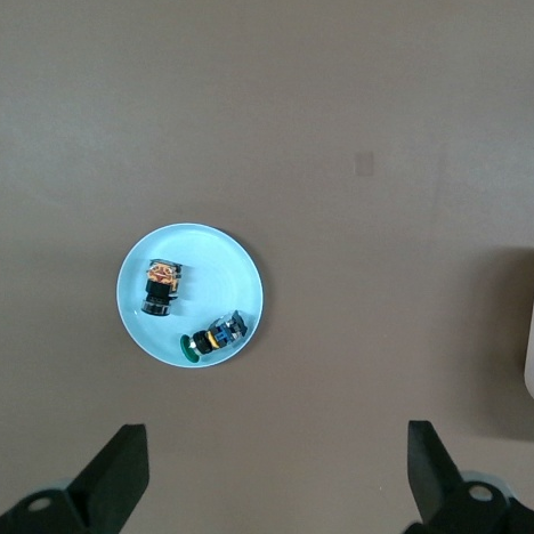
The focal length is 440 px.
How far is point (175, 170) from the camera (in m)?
0.553
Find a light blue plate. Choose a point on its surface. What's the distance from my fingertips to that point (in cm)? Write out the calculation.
Where the fingertips would meet: at (280, 432), depth: about 16.4 cm
Light blue plate: at (219, 280), depth: about 56.9 cm
Forward = object depth - fingertip depth = 56.9 - 16.4 = 40.5 cm
Right of the fingertips: about -10.3 cm
Down from the fingertips: about -4.3 cm
Straight-line distance = sqrt(forward^2 + right^2 + down^2) = sqrt(40.5^2 + (-10.3)^2 + (-4.3)^2) = 42.0 cm
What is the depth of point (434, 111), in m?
0.535
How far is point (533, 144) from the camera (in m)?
0.536
